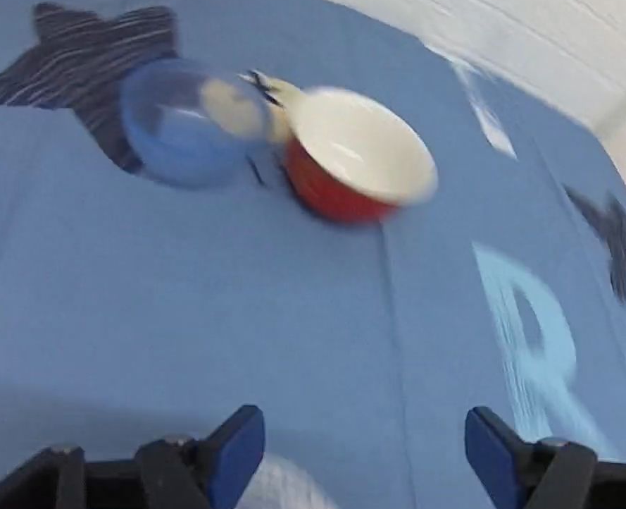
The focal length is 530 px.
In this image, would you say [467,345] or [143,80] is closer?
[143,80]

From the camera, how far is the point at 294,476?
0.252m

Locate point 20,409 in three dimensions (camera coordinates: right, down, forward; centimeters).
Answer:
(-14.2, 7.0, 21.6)

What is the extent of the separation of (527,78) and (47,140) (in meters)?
0.669

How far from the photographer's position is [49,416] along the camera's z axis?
0.220 m

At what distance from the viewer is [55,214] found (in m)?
0.287

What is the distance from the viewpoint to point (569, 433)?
343 mm

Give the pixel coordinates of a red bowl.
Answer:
(360, 166)

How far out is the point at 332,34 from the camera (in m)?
0.569

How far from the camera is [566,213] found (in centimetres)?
54.6

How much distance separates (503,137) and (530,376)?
0.329 m

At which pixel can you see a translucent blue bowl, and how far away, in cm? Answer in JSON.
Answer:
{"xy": [188, 131], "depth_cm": 37.3}

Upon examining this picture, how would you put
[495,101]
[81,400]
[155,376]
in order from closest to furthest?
[81,400] → [155,376] → [495,101]

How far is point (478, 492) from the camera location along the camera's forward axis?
11.23 inches

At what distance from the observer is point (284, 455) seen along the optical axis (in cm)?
25.7

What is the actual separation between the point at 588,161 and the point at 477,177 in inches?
11.67

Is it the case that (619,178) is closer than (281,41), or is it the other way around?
(281,41)

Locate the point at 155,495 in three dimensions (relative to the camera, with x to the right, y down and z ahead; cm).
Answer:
(-2.7, 3.9, 7.7)

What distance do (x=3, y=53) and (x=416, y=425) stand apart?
41.4 cm
